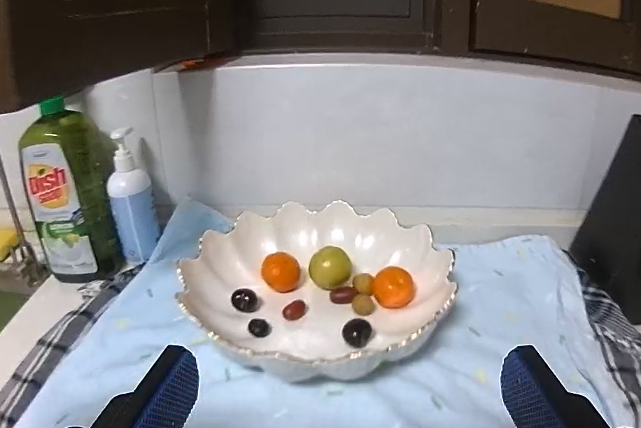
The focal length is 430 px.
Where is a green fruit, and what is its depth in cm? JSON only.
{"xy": [329, 267], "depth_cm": 47.7}
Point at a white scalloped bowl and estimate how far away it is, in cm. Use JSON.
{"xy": [310, 346], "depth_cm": 40.8}
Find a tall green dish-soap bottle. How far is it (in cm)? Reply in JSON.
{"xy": [65, 166], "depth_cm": 43.1}
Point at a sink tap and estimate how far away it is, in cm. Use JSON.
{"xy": [34, 274], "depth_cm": 52.1}
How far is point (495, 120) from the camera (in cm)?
51.8
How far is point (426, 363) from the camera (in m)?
0.396
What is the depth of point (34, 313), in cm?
44.1
